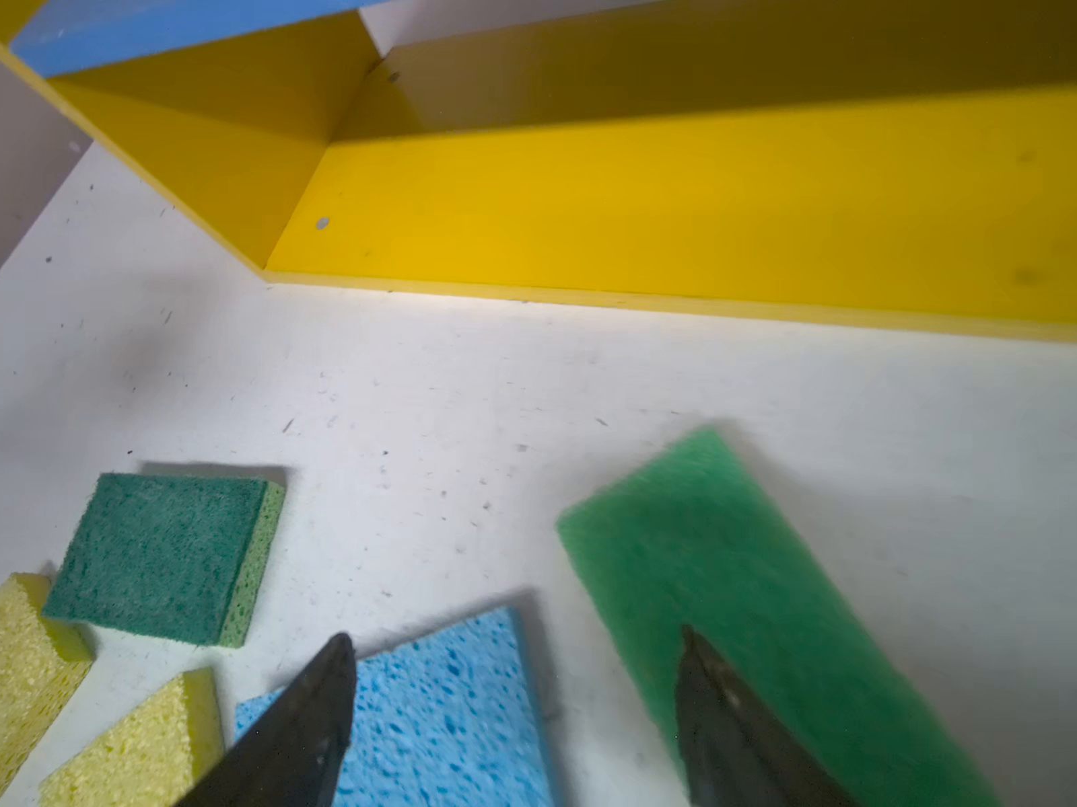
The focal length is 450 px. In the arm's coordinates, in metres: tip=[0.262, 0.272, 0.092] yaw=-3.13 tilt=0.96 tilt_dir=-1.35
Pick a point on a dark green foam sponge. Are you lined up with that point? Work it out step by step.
Dark green foam sponge: at (167, 553)
Going straight down, the gripper lands at: (584, 653)
Offset right in the image ~ -0.197 m
Offset up in the image ~ 0.037 m
Image right, in the arm's axes = (cos(yaw), sin(yaw)) = (cos(-3.13), sin(-3.13)) = (-1.000, -0.012)
Image up, in the arm's axes = (-sin(yaw), cos(yaw)) = (0.012, -1.000)
Move = offset right * image right + offset up * image up = -0.197 * (-1.000, -0.012) + 0.037 * (0.012, -1.000) = (0.197, -0.035) m
Goal = tip + move = (0.262, 0.272) + (0.197, -0.035) = (0.459, 0.237) m
Length of the move = sqrt(0.197**2 + (-0.035)**2) = 0.200 m
Lined up (within 0.02 m)? 0.200 >= 0.02, so no
